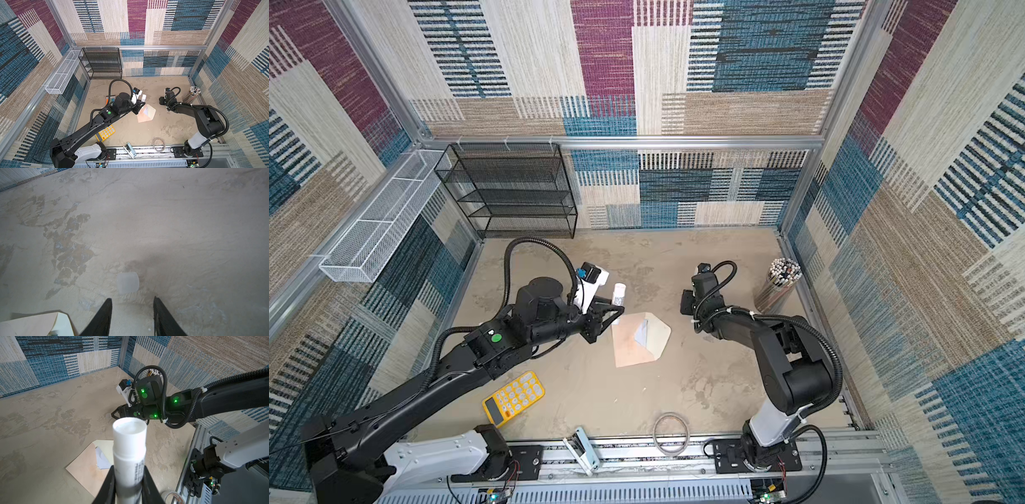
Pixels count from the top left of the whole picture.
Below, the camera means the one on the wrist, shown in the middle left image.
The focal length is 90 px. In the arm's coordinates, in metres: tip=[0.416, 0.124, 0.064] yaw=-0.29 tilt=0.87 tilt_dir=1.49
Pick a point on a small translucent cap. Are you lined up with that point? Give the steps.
Small translucent cap: at (127, 283)
Going straight down, the gripper lands at: (140, 300)
Gap right in the image ≈ -0.018 m
Gap up in the image ≈ 0.023 m
Image right, in the arm's axes = (cos(yaw), sin(yaw)) = (cos(-0.29), sin(-0.29)) = (0.958, -0.286)
Image up, in the arm's axes = (-sin(yaw), cos(yaw)) = (0.286, 0.958)
Move = gap right * image right + gap up * image up = -0.018 * (0.958, -0.286) + 0.023 * (0.286, 0.958) = (-0.011, 0.027) m
New position = tip + move = (0.416, 0.124) + (-0.011, 0.027) = (0.405, 0.151) m
Distance to move = sqrt((-0.011)^2 + 0.027^2) = 0.029 m
Lined up (within 0.02 m)? 0.029 >= 0.02, so no
